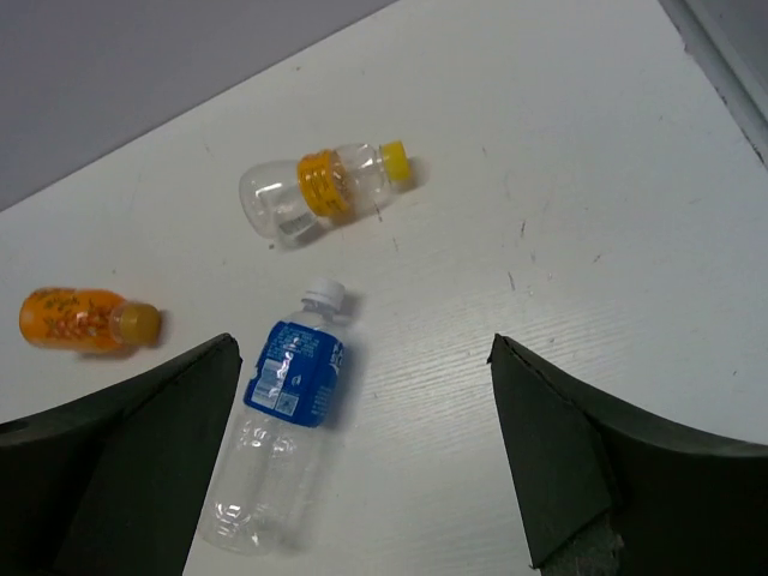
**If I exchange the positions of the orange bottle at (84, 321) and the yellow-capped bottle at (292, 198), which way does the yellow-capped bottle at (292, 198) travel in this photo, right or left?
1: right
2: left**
2

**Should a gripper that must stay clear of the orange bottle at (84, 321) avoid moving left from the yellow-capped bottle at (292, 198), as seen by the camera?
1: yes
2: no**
1

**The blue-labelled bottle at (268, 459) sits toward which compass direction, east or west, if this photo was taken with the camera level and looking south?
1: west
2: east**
2

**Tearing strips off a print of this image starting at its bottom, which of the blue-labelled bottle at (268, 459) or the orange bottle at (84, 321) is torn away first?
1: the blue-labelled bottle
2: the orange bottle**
1

